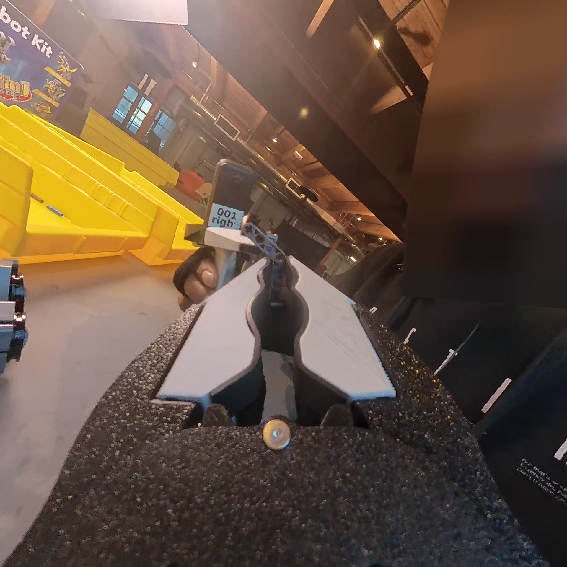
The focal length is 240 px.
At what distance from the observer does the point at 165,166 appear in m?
0.880

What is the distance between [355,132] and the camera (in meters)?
3.515

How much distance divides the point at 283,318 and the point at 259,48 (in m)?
4.154

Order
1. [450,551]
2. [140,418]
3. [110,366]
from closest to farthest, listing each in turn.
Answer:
[450,551] < [140,418] < [110,366]

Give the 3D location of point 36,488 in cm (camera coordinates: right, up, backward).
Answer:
(-12.2, -10.1, -11.7)

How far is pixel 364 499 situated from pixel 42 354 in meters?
0.233

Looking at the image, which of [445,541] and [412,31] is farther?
[412,31]

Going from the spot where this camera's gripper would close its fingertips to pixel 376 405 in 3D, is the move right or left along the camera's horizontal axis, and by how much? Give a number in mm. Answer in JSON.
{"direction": "right", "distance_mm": 24}

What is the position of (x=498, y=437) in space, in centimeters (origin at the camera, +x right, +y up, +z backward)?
(15.8, -11.3, -17.5)

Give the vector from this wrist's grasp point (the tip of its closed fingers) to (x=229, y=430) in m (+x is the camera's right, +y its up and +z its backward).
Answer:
(-0.012, -0.047, 0.100)

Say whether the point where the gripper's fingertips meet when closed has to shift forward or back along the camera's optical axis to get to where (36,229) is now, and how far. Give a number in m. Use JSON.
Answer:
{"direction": "forward", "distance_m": 0.056}

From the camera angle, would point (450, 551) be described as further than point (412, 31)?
No

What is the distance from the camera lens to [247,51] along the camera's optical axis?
310.0 centimetres

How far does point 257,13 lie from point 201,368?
433.7cm

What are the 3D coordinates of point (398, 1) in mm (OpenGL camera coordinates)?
(1097, 2702, -2275)

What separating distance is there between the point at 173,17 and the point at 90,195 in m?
0.387

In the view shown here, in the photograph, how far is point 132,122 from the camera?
4261 mm

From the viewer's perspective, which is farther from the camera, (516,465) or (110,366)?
(110,366)

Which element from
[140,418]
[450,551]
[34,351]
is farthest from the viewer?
[34,351]

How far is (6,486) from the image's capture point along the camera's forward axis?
112mm

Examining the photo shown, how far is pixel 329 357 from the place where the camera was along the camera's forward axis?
75 mm

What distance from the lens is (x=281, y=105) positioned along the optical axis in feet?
11.293

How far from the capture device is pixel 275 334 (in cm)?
42.2

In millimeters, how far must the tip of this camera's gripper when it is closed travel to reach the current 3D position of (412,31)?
3653

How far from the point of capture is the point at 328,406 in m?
0.070

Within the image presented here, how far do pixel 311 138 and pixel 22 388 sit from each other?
4320 mm

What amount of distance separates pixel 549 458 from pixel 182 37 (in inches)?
232.47
